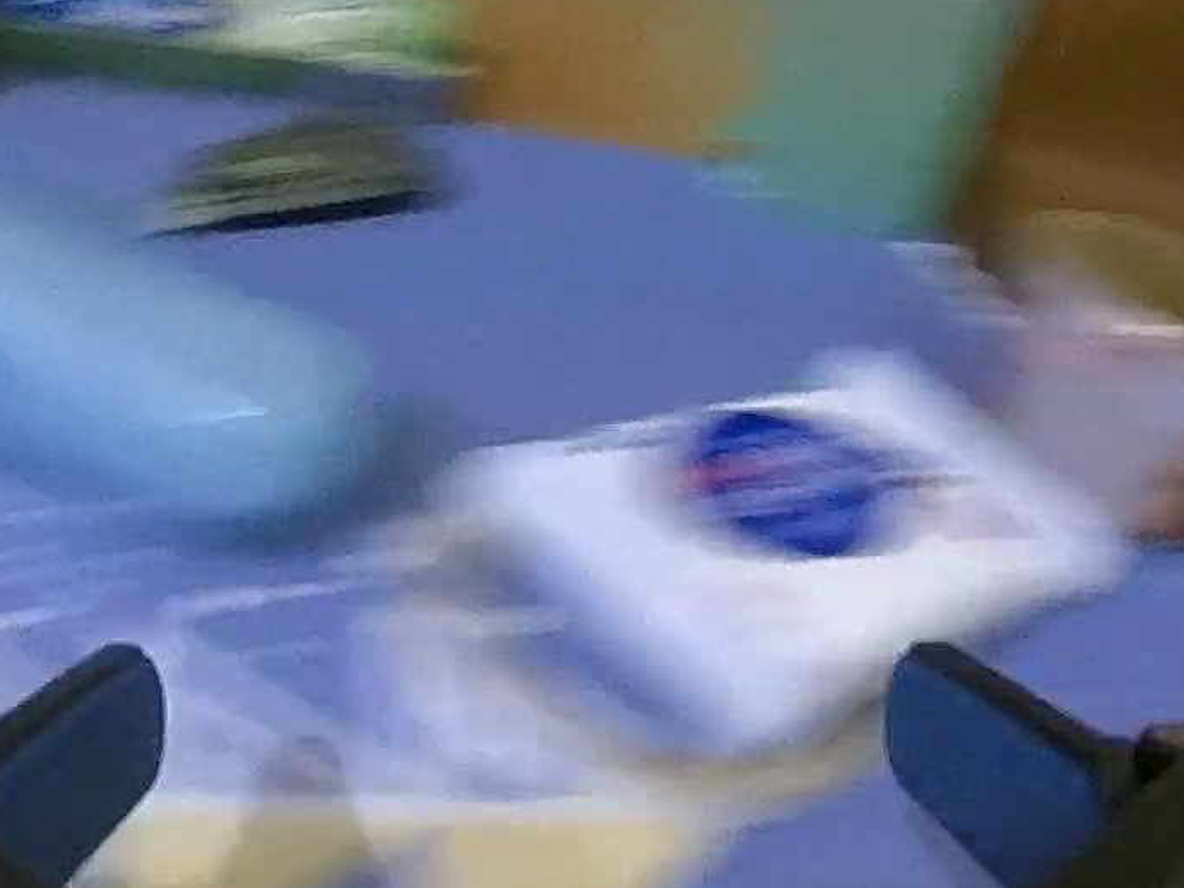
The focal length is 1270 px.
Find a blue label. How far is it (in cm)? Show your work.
Position in the image: (786, 541)
Opposite edges: (689, 448), (881, 521)
Apparent size = sqrt((881 - 689)^2 + (521 - 448)^2) = 205 px
Real size ≈ 3.9 cm
Distance from the camera = focal length * real size / apparent size = 1270 * 3.9 / 205 = 24.2 cm
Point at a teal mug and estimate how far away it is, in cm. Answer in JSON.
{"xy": [854, 62], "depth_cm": 39.8}
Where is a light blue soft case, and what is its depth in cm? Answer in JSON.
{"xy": [76, 336], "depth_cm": 21.0}
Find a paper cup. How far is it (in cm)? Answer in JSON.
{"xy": [1136, 336], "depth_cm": 26.3}
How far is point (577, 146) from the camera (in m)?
0.424
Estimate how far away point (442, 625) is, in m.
0.212
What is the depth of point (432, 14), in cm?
42.5
